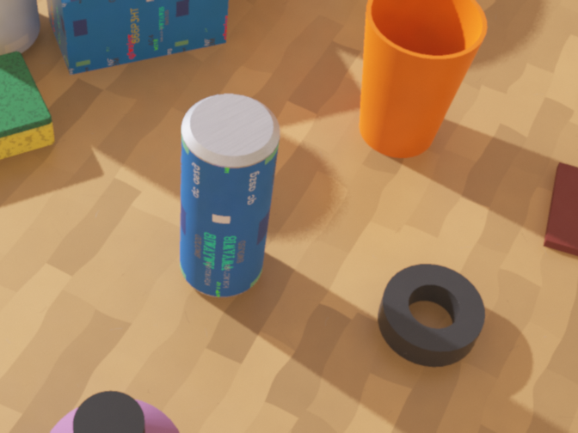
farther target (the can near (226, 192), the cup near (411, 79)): the cup
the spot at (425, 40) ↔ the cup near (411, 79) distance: 3 inches
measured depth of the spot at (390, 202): 27 inches
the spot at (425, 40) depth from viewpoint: 27 inches
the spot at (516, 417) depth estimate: 23 inches
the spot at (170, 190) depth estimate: 26 inches
